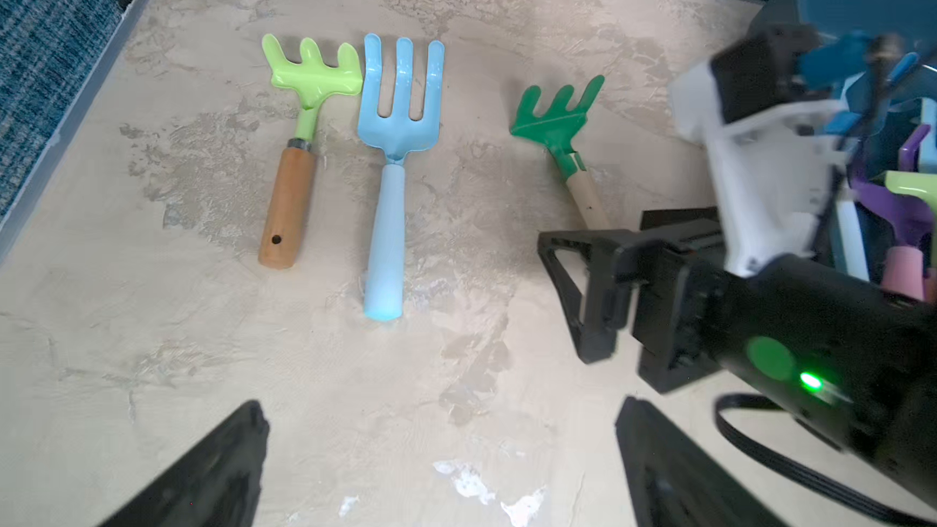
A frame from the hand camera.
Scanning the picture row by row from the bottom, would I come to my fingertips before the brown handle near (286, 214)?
Yes.
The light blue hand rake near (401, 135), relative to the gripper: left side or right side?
I'd say left.
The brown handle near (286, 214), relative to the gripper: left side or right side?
I'd say left.
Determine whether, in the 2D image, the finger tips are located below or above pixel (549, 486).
In the 2D image, the finger tips are above pixel (549, 486).
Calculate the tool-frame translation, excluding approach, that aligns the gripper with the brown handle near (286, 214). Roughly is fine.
The gripper should go 11cm left and 2cm down.
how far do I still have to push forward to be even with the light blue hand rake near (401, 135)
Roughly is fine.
About 22cm.
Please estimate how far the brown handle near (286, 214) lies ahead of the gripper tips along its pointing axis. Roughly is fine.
Close to 16cm.
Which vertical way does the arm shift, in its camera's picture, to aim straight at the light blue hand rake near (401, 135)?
Camera frame says up.
